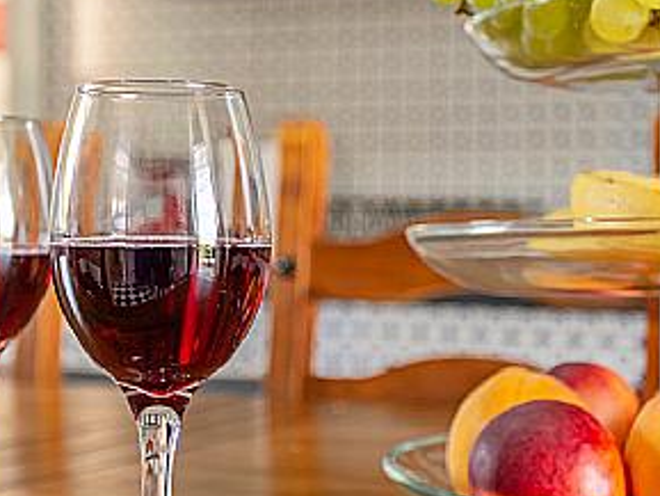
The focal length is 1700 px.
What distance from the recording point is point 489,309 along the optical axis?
303 centimetres

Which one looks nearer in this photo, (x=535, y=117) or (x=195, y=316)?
(x=195, y=316)

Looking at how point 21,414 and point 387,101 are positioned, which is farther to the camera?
point 387,101

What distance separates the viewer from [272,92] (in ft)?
11.3

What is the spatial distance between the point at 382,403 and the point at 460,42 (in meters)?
1.85

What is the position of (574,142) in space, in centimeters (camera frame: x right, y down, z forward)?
(45, -20, 316)

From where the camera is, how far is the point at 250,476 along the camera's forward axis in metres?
1.04

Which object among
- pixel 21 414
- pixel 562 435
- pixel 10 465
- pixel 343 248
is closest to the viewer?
pixel 562 435

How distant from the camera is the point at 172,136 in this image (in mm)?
574

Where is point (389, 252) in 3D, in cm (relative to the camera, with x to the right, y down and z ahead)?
(6, 0, 161)

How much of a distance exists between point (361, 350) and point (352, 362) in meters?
0.03

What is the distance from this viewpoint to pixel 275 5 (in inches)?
135

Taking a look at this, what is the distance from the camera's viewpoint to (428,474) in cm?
88

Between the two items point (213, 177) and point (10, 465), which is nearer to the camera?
point (213, 177)

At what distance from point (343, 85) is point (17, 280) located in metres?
2.58

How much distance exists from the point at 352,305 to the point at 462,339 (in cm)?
24

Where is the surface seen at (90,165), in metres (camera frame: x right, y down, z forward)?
(-0.08, -0.03, 0.57)

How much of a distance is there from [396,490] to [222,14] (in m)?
2.63

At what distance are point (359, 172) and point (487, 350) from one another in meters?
0.47

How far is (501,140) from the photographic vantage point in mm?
3225

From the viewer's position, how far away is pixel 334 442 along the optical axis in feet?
3.94

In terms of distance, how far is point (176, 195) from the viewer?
58cm

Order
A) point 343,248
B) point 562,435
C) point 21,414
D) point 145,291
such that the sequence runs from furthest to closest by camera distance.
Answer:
point 343,248
point 21,414
point 562,435
point 145,291
